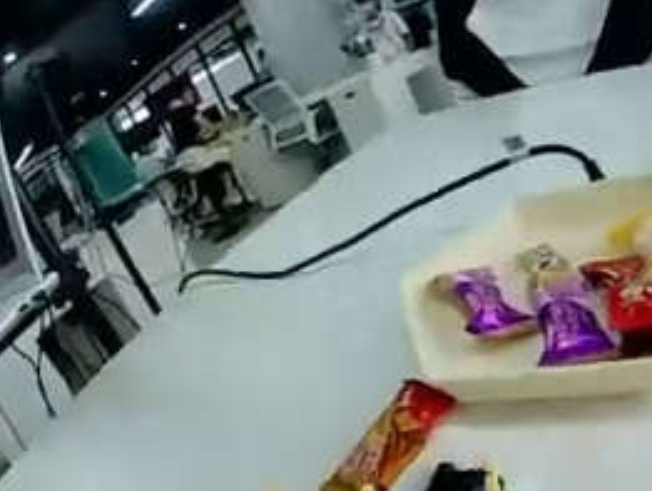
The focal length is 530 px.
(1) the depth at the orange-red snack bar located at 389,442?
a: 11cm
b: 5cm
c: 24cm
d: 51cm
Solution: c
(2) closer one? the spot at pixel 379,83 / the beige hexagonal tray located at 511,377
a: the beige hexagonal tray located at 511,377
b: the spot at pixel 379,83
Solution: a
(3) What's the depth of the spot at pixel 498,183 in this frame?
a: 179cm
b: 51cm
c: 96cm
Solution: b
